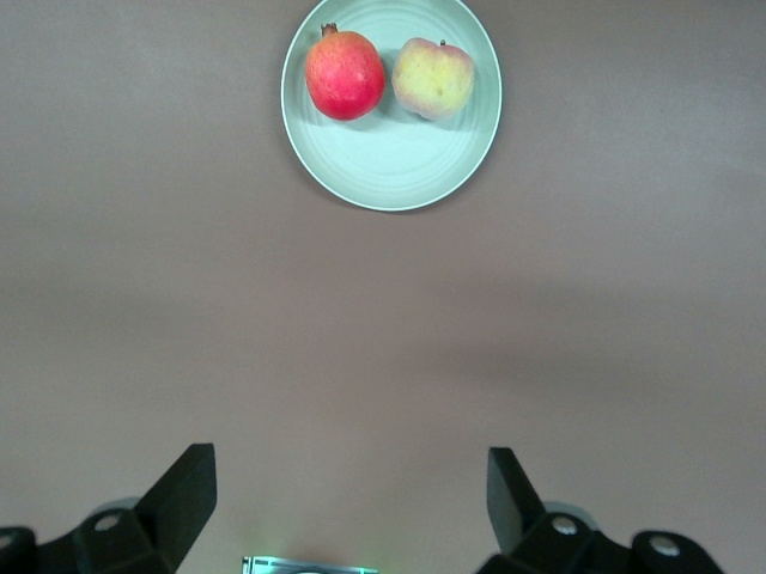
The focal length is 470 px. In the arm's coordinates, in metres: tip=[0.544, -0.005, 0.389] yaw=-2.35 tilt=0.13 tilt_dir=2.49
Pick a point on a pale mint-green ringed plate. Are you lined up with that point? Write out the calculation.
Pale mint-green ringed plate: at (389, 160)
Where the gripper would land: (367, 258)
Error right in the image ≈ 0.025 m
Error up in the image ≈ 0.109 m
Image right, in the arm's axes = (cos(yaw), sin(yaw)) = (cos(-2.35), sin(-2.35)) = (-0.703, -0.711)
Image up, in the arm's axes = (-sin(yaw), cos(yaw)) = (0.711, -0.703)
Move = error right * image right + error up * image up = 0.025 * (-0.703, -0.711) + 0.109 * (0.711, -0.703) = (0.060, -0.094) m
Goal = tip + move = (0.544, -0.005) + (0.060, -0.094) = (0.604, -0.099) m
Length of the move = sqrt(0.060^2 + (-0.094)^2) = 0.112 m
Lined up (within 0.02 m)? 0.112 >= 0.02, so no
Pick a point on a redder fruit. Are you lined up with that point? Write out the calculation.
Redder fruit: at (344, 66)
Where the gripper would land: (367, 258)
Error right in the image ≈ -0.018 m
Error up in the image ≈ 0.192 m
Image right, in the arm's axes = (cos(yaw), sin(yaw)) = (cos(-2.35), sin(-2.35)) = (-0.703, -0.711)
Image up, in the arm's axes = (-sin(yaw), cos(yaw)) = (0.711, -0.703)
Move = error right * image right + error up * image up = -0.018 * (-0.703, -0.711) + 0.192 * (0.711, -0.703) = (0.149, -0.122) m
Goal = tip + move = (0.544, -0.005) + (0.149, -0.122) = (0.693, -0.127) m
Length of the move = sqrt(0.149^2 + (-0.122)^2) = 0.193 m
Lined up (within 0.02 m)? 0.193 >= 0.02, so no
